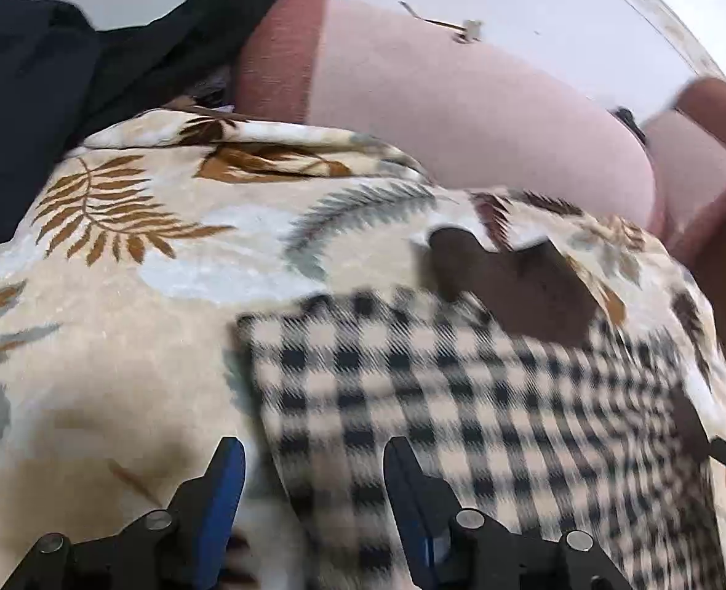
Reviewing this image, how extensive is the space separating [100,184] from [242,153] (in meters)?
0.136

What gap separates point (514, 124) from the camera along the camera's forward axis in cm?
45.4

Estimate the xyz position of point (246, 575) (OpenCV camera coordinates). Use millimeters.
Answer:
(-45, 112, 116)

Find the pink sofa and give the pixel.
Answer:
(474, 115)

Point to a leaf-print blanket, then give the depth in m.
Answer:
[86,330], 0.166 m

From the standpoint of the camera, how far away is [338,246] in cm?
29.5

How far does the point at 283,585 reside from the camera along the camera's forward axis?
0.386ft

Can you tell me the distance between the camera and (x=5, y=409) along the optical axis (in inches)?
4.58

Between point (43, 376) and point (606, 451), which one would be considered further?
point (606, 451)

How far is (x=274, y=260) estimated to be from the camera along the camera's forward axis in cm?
25.9

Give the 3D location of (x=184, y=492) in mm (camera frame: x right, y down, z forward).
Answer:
(-44, 48, 77)

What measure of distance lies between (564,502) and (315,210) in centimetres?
28.5

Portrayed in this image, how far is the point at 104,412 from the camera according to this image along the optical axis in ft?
0.462

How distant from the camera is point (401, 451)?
0.101 m

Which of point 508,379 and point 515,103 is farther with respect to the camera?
point 515,103

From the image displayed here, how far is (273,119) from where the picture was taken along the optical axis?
1.333 feet

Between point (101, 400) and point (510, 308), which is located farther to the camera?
point (510, 308)

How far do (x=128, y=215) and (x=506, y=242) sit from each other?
0.365 m

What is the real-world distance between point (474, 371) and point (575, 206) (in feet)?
1.511
